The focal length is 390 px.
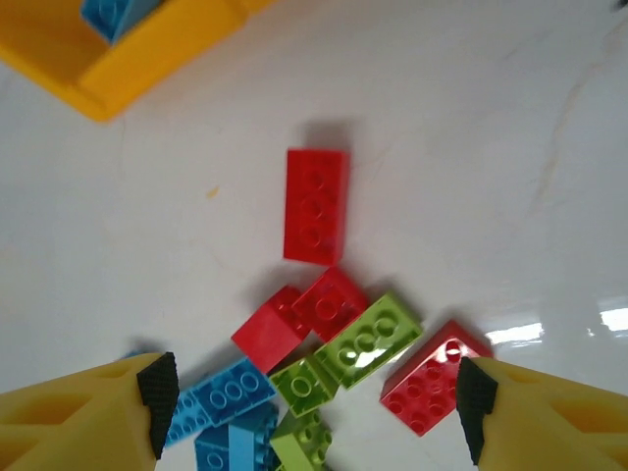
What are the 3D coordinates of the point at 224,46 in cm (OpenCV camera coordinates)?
(-5.4, -11.6, 23.5)

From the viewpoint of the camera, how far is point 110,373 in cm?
7.9

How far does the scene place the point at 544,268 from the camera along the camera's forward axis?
0.662ft

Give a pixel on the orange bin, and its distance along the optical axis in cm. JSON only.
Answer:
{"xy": [157, 49], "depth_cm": 20.8}

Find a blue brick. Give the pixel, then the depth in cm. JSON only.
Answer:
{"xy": [113, 16], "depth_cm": 22.8}

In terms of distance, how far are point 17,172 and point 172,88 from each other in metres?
0.17

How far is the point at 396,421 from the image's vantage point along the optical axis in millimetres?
250

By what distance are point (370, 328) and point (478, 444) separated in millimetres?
149

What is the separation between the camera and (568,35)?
17.8cm

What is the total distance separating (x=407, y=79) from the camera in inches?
8.06

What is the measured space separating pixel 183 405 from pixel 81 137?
0.21m

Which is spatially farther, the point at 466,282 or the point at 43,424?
the point at 466,282

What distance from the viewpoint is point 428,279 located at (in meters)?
0.22

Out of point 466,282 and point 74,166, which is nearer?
point 466,282

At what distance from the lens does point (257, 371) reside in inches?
9.97

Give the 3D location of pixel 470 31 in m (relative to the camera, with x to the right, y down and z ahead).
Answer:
(0.079, -0.102, 0.191)

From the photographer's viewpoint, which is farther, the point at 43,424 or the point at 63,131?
the point at 63,131

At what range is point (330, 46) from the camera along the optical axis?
0.21 metres
